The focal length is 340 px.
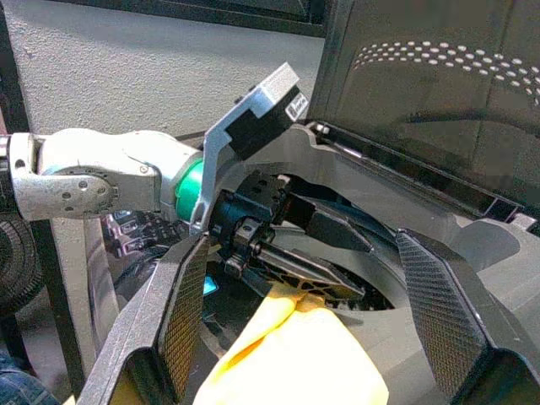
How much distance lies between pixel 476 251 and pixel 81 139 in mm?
375

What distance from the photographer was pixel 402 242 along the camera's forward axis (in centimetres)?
11.0

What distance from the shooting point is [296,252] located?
21.9cm

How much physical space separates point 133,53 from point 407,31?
440 millimetres

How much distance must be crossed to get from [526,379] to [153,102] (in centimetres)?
66.9

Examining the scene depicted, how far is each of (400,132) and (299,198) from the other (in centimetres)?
30.0

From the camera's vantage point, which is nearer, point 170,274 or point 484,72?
point 170,274

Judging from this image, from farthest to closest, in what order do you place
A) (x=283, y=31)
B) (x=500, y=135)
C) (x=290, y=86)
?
(x=283, y=31)
(x=500, y=135)
(x=290, y=86)

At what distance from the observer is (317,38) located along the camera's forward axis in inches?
29.25

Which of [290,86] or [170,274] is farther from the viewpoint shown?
[290,86]

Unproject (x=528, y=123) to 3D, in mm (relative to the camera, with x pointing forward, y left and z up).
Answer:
(345, -264, 73)

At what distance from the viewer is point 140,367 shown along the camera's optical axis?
6.8cm

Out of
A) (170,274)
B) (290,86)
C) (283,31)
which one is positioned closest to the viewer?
(170,274)

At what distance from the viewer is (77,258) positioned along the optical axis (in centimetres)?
67.2

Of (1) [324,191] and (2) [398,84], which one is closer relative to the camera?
(2) [398,84]

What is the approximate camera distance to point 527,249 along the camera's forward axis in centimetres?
29.2

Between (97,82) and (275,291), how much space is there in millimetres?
529

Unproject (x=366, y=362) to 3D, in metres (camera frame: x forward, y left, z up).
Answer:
(0.176, -0.050, -0.087)

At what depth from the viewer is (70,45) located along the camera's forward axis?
0.53 metres

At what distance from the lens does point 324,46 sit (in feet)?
1.94

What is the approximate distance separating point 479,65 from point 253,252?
0.35 meters

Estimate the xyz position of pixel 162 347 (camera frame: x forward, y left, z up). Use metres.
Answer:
(0.069, 0.022, -0.031)

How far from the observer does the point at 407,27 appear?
18.19 inches
